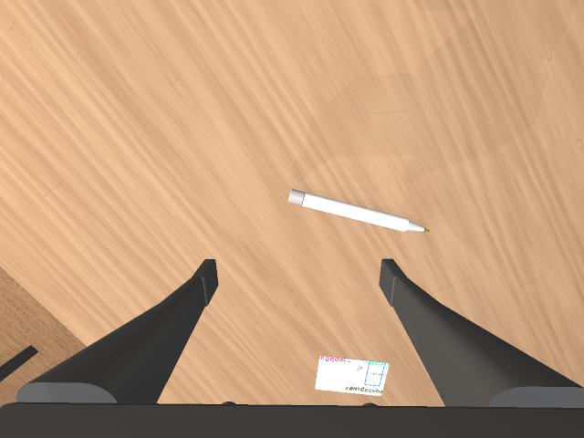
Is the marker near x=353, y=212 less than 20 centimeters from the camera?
no
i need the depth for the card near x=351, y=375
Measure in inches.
The card near x=351, y=375 sits about 12.5 inches away.
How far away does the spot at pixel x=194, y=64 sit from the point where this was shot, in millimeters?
Somewhere near 226 millimeters.
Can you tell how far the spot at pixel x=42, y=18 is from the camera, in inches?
Depth: 8.7 inches.
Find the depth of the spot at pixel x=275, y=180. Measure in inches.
The spot at pixel x=275, y=180 sits about 9.9 inches away.
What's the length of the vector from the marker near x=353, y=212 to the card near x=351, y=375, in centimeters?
About 21.7 centimeters apart.
